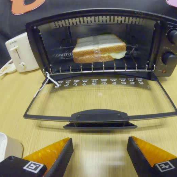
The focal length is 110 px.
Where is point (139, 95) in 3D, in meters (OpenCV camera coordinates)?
(0.109, 0.015, 0.219)

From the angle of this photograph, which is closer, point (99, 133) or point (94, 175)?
point (94, 175)

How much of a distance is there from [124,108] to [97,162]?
0.123 meters

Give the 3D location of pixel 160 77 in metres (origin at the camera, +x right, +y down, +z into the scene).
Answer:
(0.208, -0.042, 0.269)

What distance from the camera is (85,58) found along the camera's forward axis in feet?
0.695

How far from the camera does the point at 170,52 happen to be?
0.578 ft

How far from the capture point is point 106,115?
15.4cm

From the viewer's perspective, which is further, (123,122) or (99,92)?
(99,92)

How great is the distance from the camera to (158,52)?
0.611 ft

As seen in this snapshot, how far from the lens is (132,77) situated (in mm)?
263

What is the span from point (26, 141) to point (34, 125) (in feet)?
0.138

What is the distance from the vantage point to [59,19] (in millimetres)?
168

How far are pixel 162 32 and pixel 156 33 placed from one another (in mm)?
15

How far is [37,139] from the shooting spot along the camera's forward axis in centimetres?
16.3

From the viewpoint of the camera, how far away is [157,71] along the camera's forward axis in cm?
22.4

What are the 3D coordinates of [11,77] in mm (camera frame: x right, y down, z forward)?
(-312, -59, 361)

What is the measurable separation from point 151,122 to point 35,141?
21.7cm

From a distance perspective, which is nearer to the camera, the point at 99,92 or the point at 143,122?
the point at 143,122

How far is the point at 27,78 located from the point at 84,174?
340 millimetres

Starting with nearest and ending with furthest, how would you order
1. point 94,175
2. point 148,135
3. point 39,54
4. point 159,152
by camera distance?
point 159,152, point 94,175, point 148,135, point 39,54

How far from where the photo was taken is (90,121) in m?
0.148

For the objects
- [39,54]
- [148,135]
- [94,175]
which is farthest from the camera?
[39,54]

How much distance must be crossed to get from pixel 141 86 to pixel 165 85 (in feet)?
0.274
